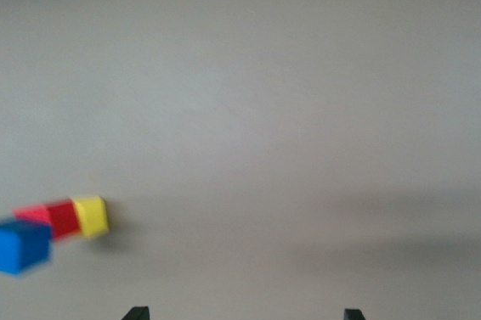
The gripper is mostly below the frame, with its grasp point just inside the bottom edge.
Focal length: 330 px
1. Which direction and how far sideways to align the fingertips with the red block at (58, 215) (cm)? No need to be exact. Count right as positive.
-27
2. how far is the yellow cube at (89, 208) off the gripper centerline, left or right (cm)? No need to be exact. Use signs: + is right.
-25
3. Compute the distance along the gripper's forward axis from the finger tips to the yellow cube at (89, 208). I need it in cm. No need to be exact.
31
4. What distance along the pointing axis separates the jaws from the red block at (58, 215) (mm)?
265
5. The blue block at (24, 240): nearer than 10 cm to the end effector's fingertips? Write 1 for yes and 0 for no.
0
